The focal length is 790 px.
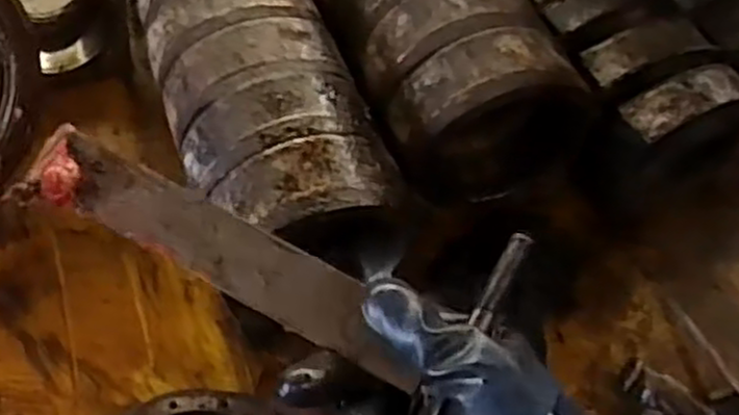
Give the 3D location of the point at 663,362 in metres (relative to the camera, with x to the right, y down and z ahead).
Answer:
(0.338, 0.182, 0.976)

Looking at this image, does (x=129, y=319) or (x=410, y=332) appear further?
(x=129, y=319)

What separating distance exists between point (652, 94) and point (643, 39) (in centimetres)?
7.2

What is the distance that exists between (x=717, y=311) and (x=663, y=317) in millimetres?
66

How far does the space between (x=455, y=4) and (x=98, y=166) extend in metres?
0.614

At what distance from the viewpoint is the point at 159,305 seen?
3.122 ft

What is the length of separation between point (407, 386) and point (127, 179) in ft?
0.557

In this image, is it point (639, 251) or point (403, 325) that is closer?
point (403, 325)

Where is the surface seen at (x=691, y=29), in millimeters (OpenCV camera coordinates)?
(381, -215, 1014)

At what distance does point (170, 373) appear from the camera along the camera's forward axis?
908mm

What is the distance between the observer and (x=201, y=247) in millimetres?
376

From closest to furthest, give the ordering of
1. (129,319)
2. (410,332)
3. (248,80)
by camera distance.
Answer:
(410,332) < (248,80) < (129,319)

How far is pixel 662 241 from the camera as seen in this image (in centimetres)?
103.2

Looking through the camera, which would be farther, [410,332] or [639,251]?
[639,251]

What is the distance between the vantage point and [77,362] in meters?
0.905

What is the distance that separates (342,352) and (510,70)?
565mm

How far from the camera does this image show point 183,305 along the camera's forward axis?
95.2 cm

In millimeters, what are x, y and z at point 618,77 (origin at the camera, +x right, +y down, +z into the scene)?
(283, -151, 964)

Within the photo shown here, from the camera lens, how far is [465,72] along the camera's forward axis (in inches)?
34.55

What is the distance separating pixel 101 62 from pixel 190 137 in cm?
34.0

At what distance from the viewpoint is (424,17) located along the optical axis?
92.2cm

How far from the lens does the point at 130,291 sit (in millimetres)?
959

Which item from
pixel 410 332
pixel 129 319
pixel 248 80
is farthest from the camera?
pixel 129 319
